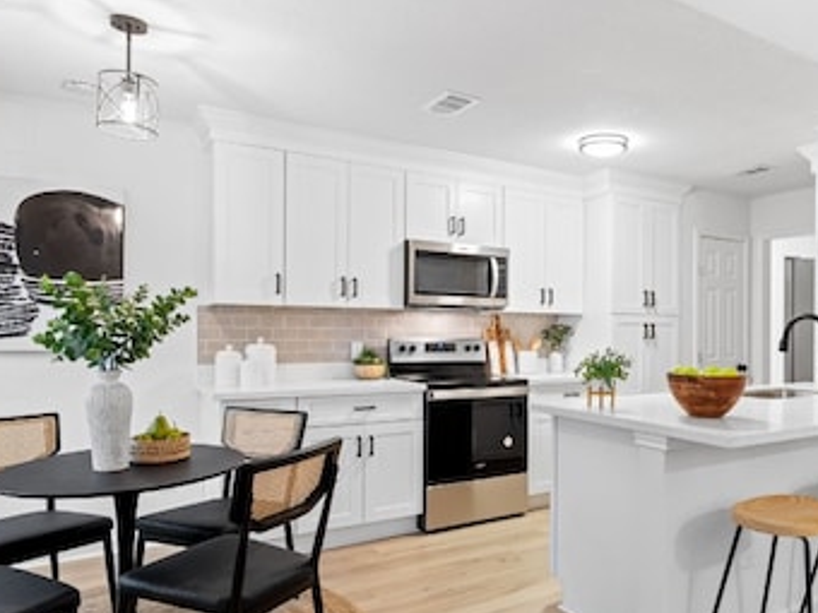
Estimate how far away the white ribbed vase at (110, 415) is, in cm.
229.5
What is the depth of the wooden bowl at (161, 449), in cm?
243.9
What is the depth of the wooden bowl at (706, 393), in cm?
244.7
